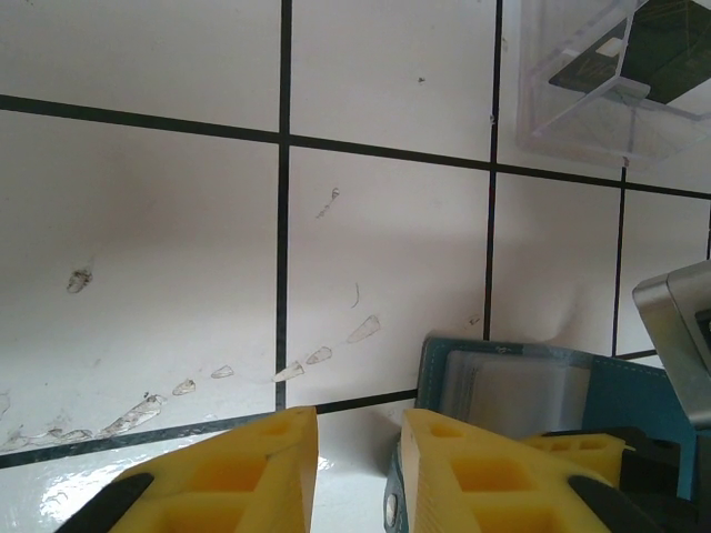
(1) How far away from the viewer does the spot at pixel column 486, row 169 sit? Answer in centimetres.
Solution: The spot at pixel column 486, row 169 lies at roughly 19.9 centimetres from the camera.
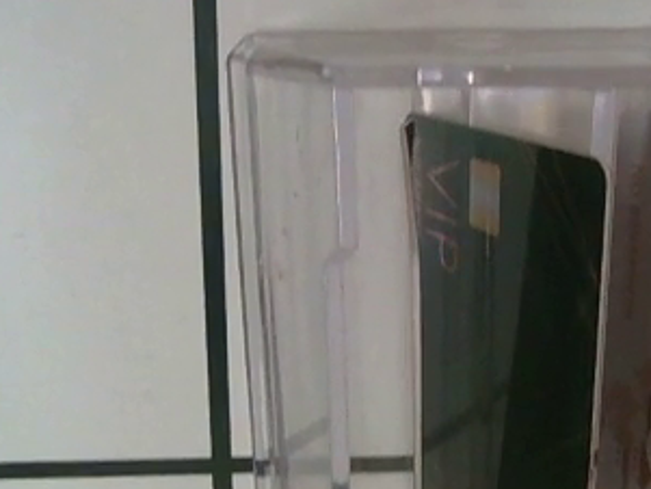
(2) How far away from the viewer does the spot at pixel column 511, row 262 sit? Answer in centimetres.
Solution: The spot at pixel column 511, row 262 lies at roughly 12.1 centimetres from the camera.
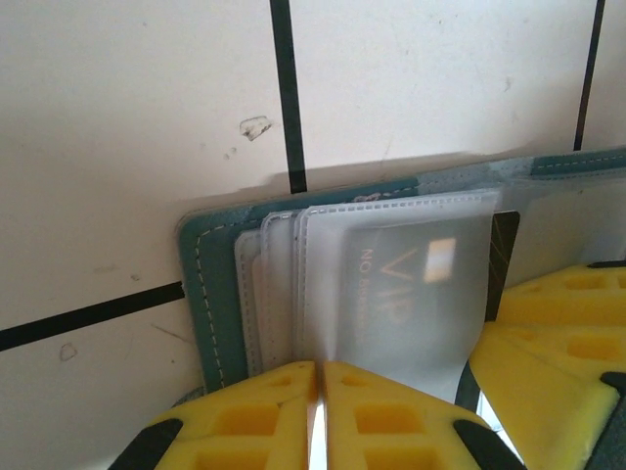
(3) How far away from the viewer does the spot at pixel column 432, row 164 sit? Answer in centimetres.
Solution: The spot at pixel column 432, row 164 lies at roughly 10.0 centimetres from the camera.
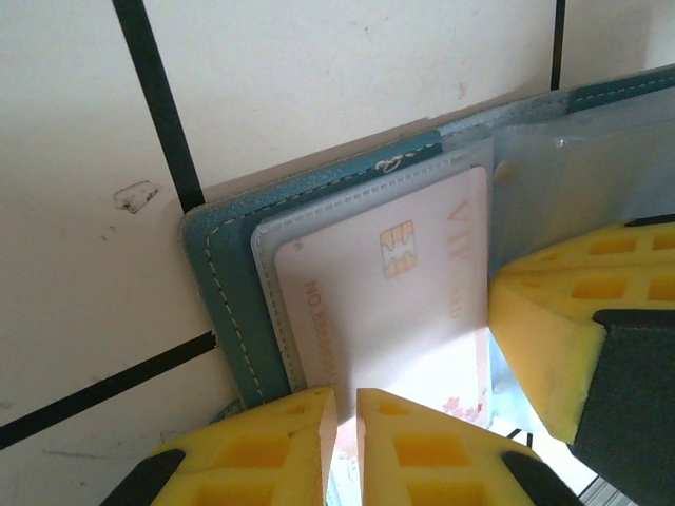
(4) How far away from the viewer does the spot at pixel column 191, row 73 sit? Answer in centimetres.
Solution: The spot at pixel column 191, row 73 lies at roughly 6.3 centimetres from the camera.
